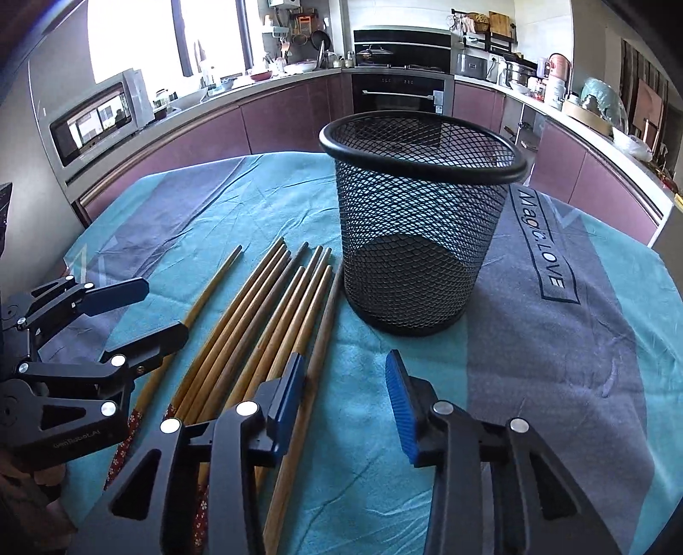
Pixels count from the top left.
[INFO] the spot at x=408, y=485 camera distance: 9.0 centimetres
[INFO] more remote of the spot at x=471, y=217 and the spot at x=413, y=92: the spot at x=413, y=92
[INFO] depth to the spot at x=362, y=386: 12.3 centimetres
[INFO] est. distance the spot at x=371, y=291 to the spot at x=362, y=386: 4.7 centimetres
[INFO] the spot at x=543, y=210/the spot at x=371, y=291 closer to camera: the spot at x=371, y=291
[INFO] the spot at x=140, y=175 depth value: 49.4 centimetres
